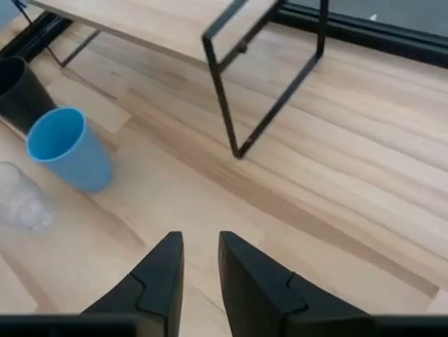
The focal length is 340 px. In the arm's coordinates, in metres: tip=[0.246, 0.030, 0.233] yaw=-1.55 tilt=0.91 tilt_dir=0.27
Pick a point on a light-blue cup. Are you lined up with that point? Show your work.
Light-blue cup: pixel (75, 155)
Going straight down, the gripper lands at: (265, 330)
Offset right in the picture: about -0.182 m
Offset up in the picture: about 0.180 m
Picture right, in the arm's axes = (cos(yaw), sin(yaw)) = (cos(-1.55), sin(-1.55)) = (0.021, -1.000)
Picture up, in the arm's axes = (-sin(yaw), cos(yaw)) = (1.000, 0.021)
Move = offset right * picture right + offset up * picture up = -0.182 * (0.021, -1.000) + 0.180 * (1.000, 0.021) = (0.176, 0.186) m
New position = tip + move = (0.246, 0.030) + (0.176, 0.186) = (0.422, 0.216) m
Distance to move = sqrt(0.176^2 + 0.186^2) = 0.256 m
Lined up (within 0.02 m)? 0.256 >= 0.02, so no
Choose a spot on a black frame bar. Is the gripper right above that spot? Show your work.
Black frame bar: pixel (215, 66)
Going straight down, the gripper lands at: (265, 330)
Offset right in the picture: about -0.008 m
Offset up in the picture: about 0.207 m
Picture right, in the arm's axes = (cos(yaw), sin(yaw)) = (cos(-1.55), sin(-1.55)) = (0.021, -1.000)
Picture up, in the arm's axes = (-sin(yaw), cos(yaw)) = (1.000, 0.021)
Move = offset right * picture right + offset up * picture up = -0.008 * (0.021, -1.000) + 0.207 * (1.000, 0.021) = (0.207, 0.012) m
New position = tip + move = (0.246, 0.030) + (0.207, 0.012) = (0.453, 0.042) m
Distance to move = sqrt(0.207^2 + 0.012^2) = 0.207 m
Lined up (within 0.02 m)? 0.207 >= 0.02, so no
